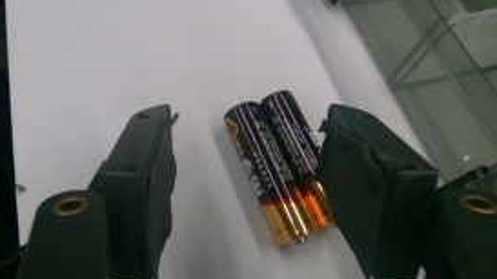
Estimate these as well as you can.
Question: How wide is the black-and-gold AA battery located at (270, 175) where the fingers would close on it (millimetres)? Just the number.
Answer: 13

